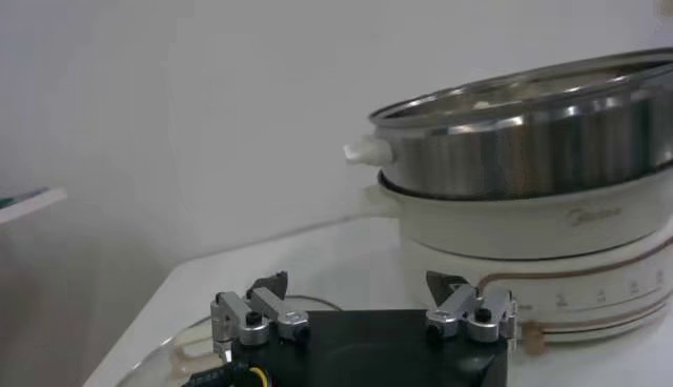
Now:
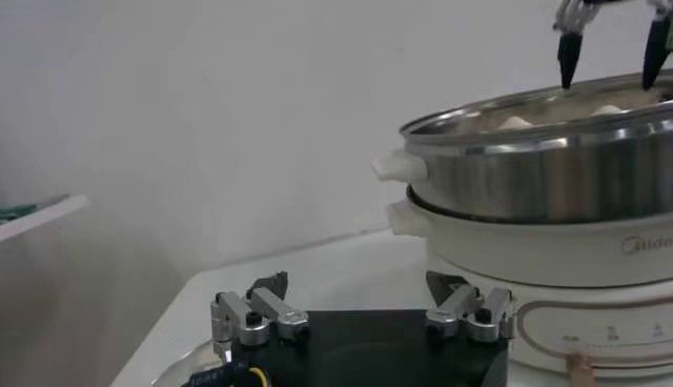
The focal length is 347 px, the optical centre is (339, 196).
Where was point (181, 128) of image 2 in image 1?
[159, 119]
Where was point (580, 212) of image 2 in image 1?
[535, 188]
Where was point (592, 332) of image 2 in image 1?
[548, 301]
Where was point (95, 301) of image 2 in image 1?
[75, 294]
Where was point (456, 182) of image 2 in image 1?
[423, 163]
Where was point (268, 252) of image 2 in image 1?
[250, 242]
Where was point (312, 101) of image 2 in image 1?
[290, 90]
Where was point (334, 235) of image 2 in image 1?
[315, 223]
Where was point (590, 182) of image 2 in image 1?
[542, 158]
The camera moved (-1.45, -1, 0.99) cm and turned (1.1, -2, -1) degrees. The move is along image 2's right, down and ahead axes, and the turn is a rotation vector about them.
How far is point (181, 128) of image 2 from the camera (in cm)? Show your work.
Match in image 1: (159, 119)
Lens distortion: small
Without the rotation = (159, 119) rotated by (-1.1, 2, 1) degrees = (176, 124)
Disparity in x = 176 − 181 = -5 px, too small to triangulate
Depth ≈ 63.3 cm
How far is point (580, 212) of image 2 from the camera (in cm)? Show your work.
Match in image 1: (535, 188)
Lens distortion: small
Without the rotation = (535, 188) rotated by (-1.1, 2, 1) degrees = (551, 198)
Disparity in x = 551 − 580 = -29 px
Pixels from centre = 551 − 339 = 212 px
Depth = (focal length × move right − pixels from centre × move ahead) / disparity = (347 × (-1.45) − 212 × 0.99) / (-29) = (-503.15 − 209.88) / (-29) = -713.03 / (-29) = 24.6 cm
